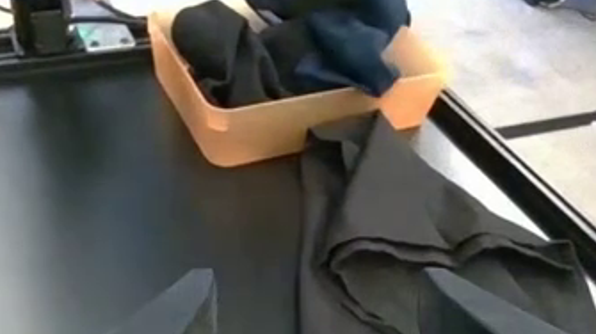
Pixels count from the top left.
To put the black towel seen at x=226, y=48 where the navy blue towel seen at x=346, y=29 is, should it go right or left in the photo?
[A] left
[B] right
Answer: B
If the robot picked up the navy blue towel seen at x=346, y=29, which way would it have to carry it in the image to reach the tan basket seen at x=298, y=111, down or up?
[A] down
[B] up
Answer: A
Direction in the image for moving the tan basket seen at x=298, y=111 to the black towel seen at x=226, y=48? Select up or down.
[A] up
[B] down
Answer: A
